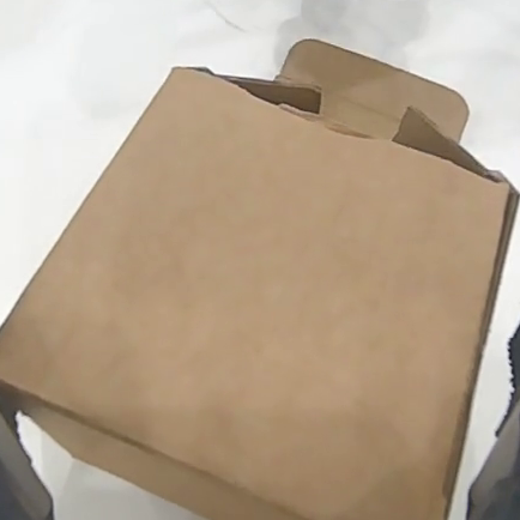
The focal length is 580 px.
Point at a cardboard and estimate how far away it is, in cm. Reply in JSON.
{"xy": [252, 327], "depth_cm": 10.2}
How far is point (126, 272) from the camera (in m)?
0.107
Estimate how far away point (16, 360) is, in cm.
9.7
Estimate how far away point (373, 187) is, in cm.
12.1
